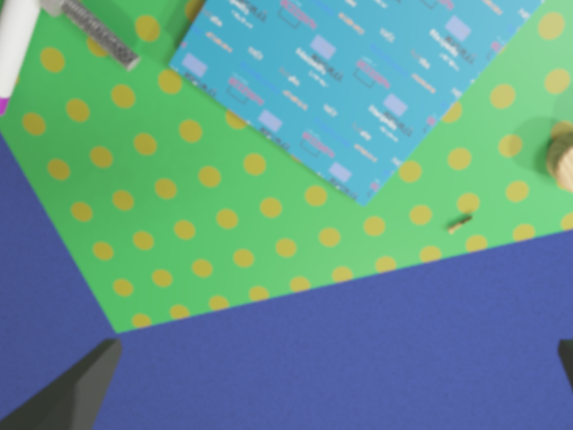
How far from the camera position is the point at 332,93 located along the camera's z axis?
0.317m

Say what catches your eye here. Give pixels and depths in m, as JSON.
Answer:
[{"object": "marker", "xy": [14, 27], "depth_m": 0.322}, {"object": "bolt", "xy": [69, 3], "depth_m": 0.312}, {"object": "book", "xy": [360, 43], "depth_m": 0.303}]

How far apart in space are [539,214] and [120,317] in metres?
0.323

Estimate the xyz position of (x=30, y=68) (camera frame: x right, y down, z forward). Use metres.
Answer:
(-0.159, -0.092, 0.348)

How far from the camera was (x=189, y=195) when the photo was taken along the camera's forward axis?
1.219 feet

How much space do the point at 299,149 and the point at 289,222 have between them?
59 millimetres

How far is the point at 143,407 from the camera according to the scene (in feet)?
4.820

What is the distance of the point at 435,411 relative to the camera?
53.60 inches

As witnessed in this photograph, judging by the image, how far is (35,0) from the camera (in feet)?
1.042

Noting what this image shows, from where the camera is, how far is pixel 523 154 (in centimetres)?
33.0

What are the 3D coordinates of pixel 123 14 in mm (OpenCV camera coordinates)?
(-96, -119, 327)

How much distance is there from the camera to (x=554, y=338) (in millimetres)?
1222

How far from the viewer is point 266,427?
4.764 ft
